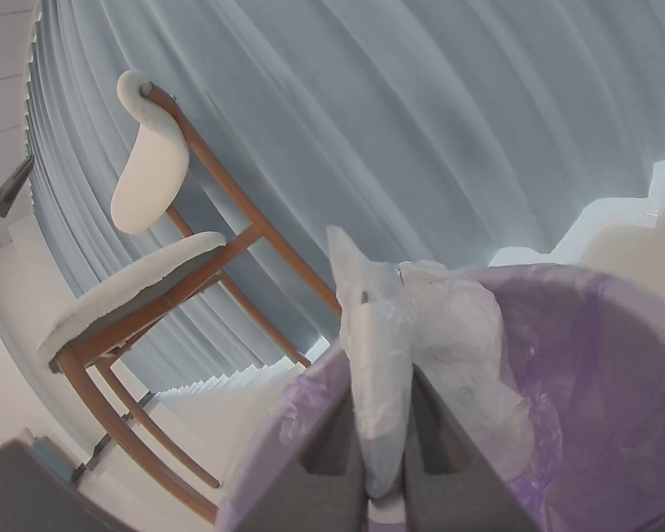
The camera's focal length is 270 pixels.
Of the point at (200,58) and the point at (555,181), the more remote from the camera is the point at (200,58).
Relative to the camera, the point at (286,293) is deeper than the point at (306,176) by 16.8 centimetres.
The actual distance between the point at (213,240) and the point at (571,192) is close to 65.1 centimetres.
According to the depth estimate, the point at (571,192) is 35.5 centimetres from the camera.
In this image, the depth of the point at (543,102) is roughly 31.3 centimetres.
